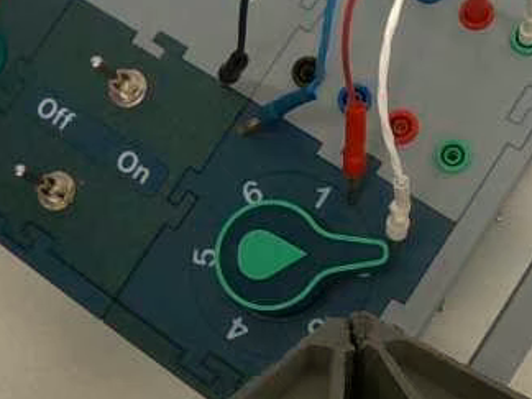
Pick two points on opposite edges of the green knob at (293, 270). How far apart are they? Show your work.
True size ≈ 3.6 cm
Endpoints: (277, 312), (314, 220)
Size in the image = √((314 - 277)² + (312 - 220)²) = 99 px
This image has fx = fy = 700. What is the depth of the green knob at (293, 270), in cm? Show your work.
Distance = focal length · true size / size in the image = 700 · 3.6 / 99 = 25.5 cm
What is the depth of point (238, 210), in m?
0.283
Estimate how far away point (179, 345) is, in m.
0.277
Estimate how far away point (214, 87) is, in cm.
29.6
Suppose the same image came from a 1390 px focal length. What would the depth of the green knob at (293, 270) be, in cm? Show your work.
Distance = focal length · true size / size in the image = 1390 · 3.6 / 99 = 50.5 cm
